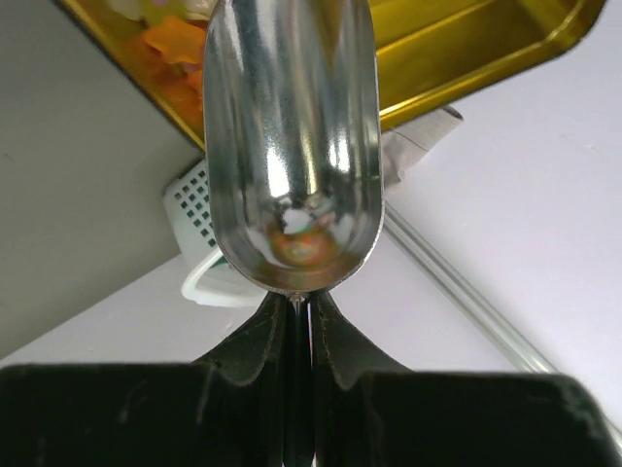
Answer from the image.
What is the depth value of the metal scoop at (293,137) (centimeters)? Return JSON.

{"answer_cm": 11.1}

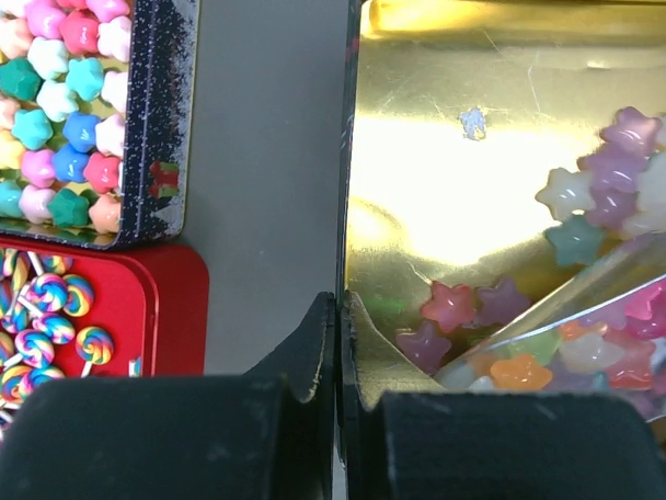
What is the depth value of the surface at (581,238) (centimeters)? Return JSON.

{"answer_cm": 18.3}

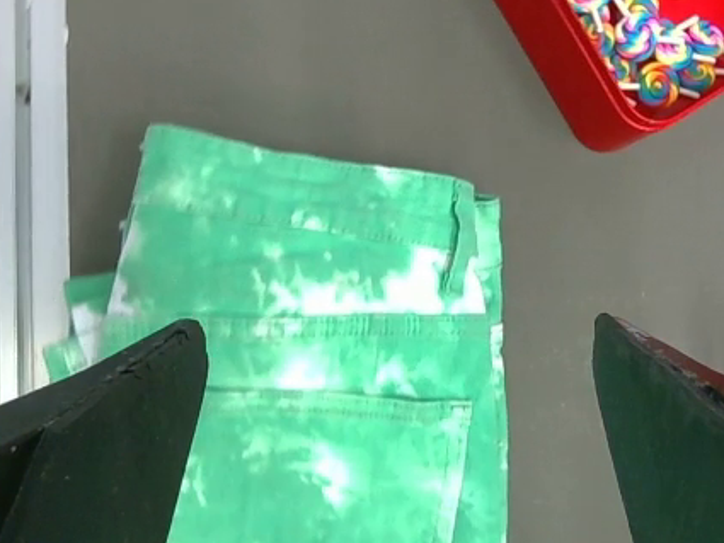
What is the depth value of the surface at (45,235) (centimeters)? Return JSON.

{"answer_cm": 36.2}

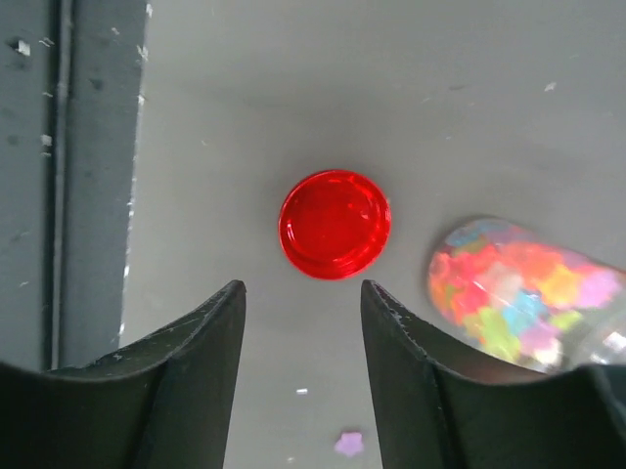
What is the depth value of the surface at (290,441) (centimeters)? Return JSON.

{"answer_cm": 27.6}

